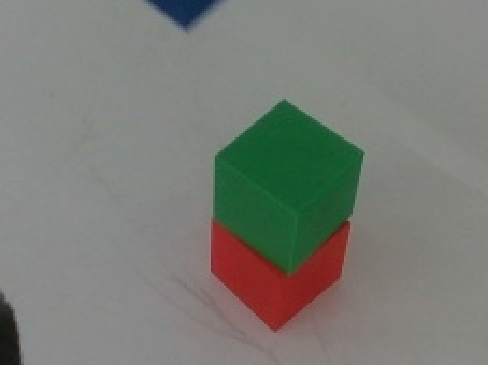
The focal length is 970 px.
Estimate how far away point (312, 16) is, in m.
0.659
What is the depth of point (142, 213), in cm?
54.6
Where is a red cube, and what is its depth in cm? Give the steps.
Location: (271, 290)
Edges: (216, 275), (338, 275)
Apparent size = 338 − 216 = 122 px
True size ≈ 6.4 cm
Depth = focal length × true size / apparent size = 970 × 6.4 / 122 = 50.9 cm
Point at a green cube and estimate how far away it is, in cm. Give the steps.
Location: (289, 166)
Edges: (242, 240), (326, 128)
Apparent size = √((326 − 242)² + (240 − 128)²) = 140 px
True size ≈ 6.9 cm
Depth = focal length × true size / apparent size = 970 × 6.9 / 140 = 47.8 cm
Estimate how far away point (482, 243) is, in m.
0.545
